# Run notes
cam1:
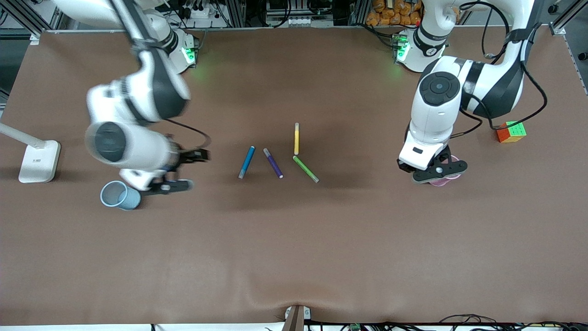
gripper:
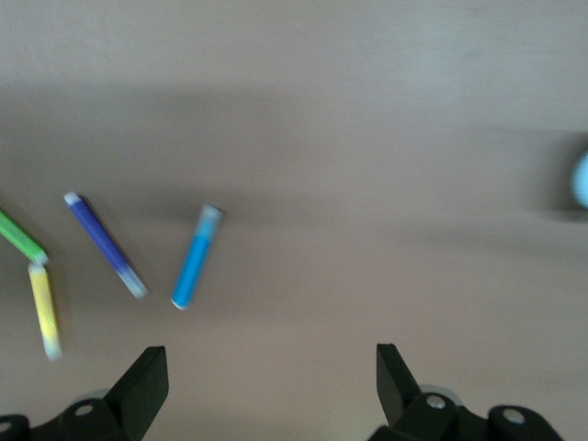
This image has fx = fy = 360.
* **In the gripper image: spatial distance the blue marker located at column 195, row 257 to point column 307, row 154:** 166 mm.
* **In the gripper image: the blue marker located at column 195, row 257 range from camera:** 392 mm.
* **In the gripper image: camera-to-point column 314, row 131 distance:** 347 mm.
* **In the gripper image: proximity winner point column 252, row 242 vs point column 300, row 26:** Point column 300, row 26.
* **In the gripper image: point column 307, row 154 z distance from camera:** 355 mm.
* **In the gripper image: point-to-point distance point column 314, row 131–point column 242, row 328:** 252 mm.
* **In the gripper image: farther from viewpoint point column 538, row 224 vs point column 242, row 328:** Point column 242, row 328.
